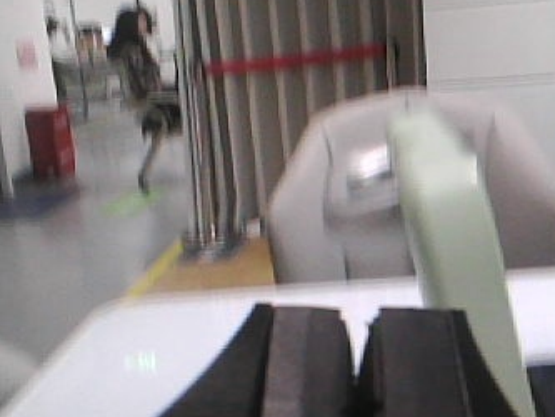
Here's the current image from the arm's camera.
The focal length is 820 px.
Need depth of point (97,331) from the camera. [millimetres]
909 mm

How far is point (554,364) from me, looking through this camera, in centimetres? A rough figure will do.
56 cm

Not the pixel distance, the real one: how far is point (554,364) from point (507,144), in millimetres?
797 mm

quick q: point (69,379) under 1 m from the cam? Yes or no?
Yes

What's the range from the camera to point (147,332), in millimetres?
886 mm

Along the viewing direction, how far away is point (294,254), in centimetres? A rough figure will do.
131 cm

